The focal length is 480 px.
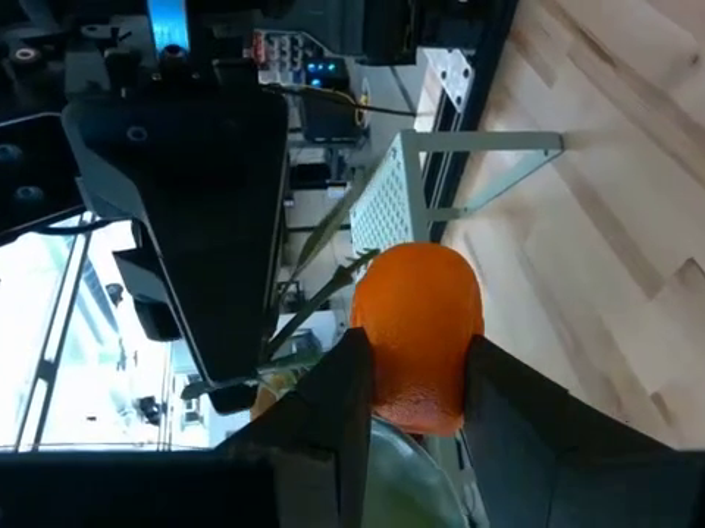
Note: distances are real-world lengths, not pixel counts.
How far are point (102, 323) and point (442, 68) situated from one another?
13.268 feet

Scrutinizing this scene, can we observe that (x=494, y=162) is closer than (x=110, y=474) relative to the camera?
No

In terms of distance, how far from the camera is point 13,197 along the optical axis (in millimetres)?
168

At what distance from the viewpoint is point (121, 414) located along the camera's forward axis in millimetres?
3736

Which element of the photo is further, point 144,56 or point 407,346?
point 144,56

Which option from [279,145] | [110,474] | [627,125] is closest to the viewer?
[110,474]

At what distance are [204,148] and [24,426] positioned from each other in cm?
380.4

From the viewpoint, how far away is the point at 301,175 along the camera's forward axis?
16.454ft

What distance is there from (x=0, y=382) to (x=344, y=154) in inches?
135.26

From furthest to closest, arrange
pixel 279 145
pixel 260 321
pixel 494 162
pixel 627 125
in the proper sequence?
pixel 494 162, pixel 627 125, pixel 279 145, pixel 260 321

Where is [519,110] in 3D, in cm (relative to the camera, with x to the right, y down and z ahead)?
(15.2, -13.9, 42.7)

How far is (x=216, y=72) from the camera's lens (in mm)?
141

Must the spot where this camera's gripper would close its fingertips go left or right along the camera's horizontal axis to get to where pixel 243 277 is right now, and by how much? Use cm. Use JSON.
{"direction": "left", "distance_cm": 4.4}

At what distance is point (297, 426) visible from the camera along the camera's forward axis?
0.210 ft

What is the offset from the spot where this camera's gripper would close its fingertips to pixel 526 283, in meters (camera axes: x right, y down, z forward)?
(0.148, -0.002, 0.328)

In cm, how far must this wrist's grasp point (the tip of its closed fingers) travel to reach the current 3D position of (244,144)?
8.0

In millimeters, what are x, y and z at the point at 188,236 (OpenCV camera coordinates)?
(-44, -7, 130)

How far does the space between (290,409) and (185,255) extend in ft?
0.238

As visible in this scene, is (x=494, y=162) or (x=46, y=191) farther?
(x=494, y=162)

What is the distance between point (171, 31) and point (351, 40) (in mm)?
327

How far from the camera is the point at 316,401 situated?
0.235ft

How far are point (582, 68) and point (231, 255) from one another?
0.321m

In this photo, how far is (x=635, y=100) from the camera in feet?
0.960

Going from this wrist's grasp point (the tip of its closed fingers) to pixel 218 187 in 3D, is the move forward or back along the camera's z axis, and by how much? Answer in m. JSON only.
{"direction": "forward", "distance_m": 0.029}

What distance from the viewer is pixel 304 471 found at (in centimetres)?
4.1

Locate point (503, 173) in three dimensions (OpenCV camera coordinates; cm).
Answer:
(14.7, -8.8, 45.8)

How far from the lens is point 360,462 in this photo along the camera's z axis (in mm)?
77
